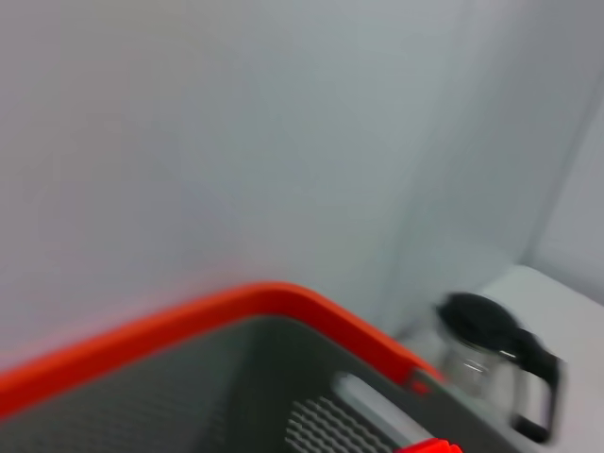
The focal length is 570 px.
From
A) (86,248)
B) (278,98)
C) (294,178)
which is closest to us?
(86,248)

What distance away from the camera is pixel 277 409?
0.456m

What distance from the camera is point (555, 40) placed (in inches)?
23.71

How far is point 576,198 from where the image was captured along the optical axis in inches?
33.20

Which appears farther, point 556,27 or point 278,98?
point 556,27

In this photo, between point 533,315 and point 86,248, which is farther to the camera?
point 533,315

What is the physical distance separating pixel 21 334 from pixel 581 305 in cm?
75.6

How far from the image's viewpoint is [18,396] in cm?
30.9

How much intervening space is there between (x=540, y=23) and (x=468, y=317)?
293 millimetres

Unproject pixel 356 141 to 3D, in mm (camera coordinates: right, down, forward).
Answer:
(46, -68, 440)

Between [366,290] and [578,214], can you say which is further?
[578,214]

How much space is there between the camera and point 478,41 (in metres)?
0.496

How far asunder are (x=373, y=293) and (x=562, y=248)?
43.5 cm

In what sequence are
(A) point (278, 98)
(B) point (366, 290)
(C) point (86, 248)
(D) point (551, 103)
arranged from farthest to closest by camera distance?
(D) point (551, 103) → (B) point (366, 290) → (A) point (278, 98) → (C) point (86, 248)

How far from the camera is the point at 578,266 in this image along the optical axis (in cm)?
87.2

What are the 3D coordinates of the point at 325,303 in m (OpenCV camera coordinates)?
(0.021, 0.052, 0.405)

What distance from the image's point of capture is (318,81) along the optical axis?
0.378 metres

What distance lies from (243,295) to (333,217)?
0.367 feet

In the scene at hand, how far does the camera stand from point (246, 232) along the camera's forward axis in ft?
1.307

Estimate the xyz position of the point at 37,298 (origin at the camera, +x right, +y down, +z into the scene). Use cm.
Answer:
(-13.5, 3.6, 30.3)

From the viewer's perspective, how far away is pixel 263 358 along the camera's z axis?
1.416 ft

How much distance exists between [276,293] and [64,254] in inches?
6.12

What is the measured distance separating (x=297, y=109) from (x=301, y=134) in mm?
20
